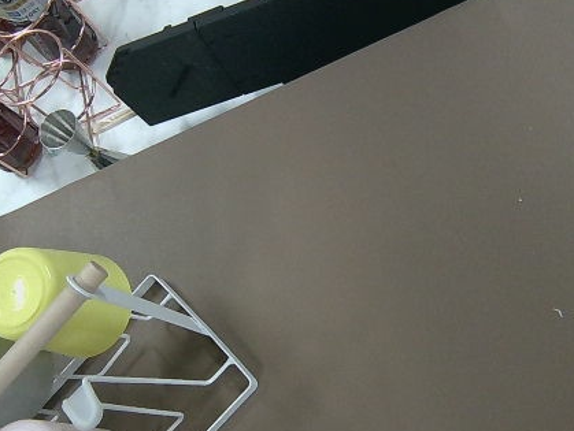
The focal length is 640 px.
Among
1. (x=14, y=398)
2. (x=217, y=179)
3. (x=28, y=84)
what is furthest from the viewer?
(x=28, y=84)

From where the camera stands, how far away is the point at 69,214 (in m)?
0.581

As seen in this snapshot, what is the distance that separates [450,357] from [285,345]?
0.123 meters

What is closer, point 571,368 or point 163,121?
point 571,368

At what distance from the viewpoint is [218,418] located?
484mm

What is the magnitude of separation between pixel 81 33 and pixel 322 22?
295 mm

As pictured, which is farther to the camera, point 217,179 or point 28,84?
point 28,84

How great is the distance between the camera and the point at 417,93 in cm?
52.2

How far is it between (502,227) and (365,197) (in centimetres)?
10.6

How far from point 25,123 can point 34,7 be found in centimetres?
12.2

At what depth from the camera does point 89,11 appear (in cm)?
79.2

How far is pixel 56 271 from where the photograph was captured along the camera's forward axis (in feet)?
1.260

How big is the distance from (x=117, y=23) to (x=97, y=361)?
433 millimetres

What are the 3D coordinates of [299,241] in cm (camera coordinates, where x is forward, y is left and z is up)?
(51.2, -1.0, -2.1)

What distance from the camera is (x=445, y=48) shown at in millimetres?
527

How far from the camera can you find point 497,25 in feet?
1.709

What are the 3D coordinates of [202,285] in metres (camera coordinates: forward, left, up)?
(0.524, 0.070, -0.058)

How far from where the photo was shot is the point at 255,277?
0.513 meters

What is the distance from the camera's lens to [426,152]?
0.505 m

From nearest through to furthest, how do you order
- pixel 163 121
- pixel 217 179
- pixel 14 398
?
pixel 14 398 → pixel 217 179 → pixel 163 121

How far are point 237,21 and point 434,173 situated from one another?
20.9cm

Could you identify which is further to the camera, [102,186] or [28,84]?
[28,84]

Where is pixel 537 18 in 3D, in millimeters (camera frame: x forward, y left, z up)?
(513, -198, 155)
